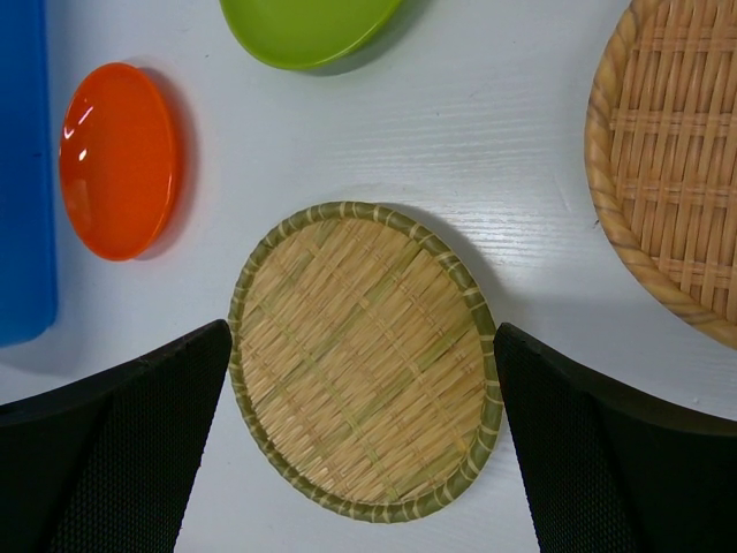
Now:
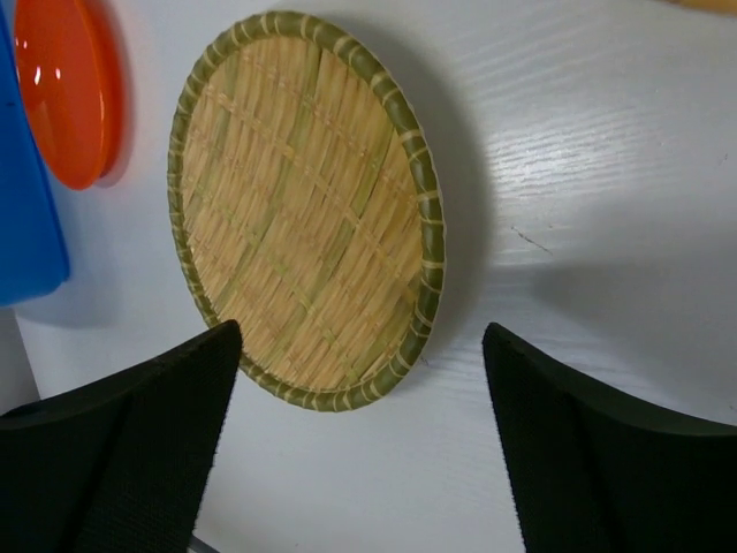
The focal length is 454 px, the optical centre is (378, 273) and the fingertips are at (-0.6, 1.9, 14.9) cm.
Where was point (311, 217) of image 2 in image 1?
[372, 356]
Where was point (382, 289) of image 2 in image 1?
[434, 432]
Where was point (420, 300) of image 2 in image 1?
[472, 451]
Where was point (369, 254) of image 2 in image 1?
[425, 401]
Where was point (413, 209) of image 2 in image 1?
[479, 385]
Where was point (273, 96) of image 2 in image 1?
[361, 259]
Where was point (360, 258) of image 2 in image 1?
[416, 402]
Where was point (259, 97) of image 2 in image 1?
[347, 255]
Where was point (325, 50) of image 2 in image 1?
[425, 250]
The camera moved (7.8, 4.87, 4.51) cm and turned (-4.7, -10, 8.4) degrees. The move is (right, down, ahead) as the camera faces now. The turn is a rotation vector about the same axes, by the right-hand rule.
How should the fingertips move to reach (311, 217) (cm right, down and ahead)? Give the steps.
Match in image 1: (372, 356)
Lens distortion: small
Without the rotation = (372, 356) rotated by (4.7, 10, -8.4) degrees = (461, 313)
Shift in x = 461 - 311 = 150 px
Pixels from centre = 461 - 378 = 83 px
Depth = (focal length * move right - pixels from centre * move ahead) / shift = (454 * 7.8 - 83 * 4.51) / 150 = (3541.2 - 374.33) / 150 = 3166.87 / 150 = 21.1 cm
Right of the camera = (x - centre x) * depth / focal length = (311 - 378) * 21.1 / 454 = -3.1 cm
Down from the camera = (y - centre y) * depth / focal length = (217 - 273) * 21.1 / 454 = -2.6 cm
Offset = (right, down, depth) - fingertips = (-3.1, -2.6, 21.1) - (-0.6, 1.9, 14.9) = (-2.5, -4.5, 6.2) cm
Would closing now pinch that exact spot? no
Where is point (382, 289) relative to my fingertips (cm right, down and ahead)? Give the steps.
Match in image 1: (434, 432)
Lens distortion: small
Without the rotation = (434, 432) rotated by (4.7, 10, -8.4) degrees = (535, 381)
Shift in x = 535 - 382 = 153 px
Pixels from centre = 535 - 378 = 157 px
Depth = (focal length * move right - pixels from centre * move ahead) / shift = (454 * 7.8 - 157 * 4.51) / 153 = (3541.2 - 708.07) / 153 = 2833.13 / 153 = 18.5 cm
Right of the camera = (x - centre x) * depth / focal length = (382 - 378) * 18.5 / 454 = 0.2 cm
Down from the camera = (y - centre y) * depth / focal length = (289 - 273) * 18.5 / 454 = 0.7 cm
Offset = (right, down, depth) - fingertips = (0.2, 0.7, 18.5) - (-0.6, 1.9, 14.9) = (0.8, -1.2, 3.6) cm
Would closing now pinch that exact spot? no
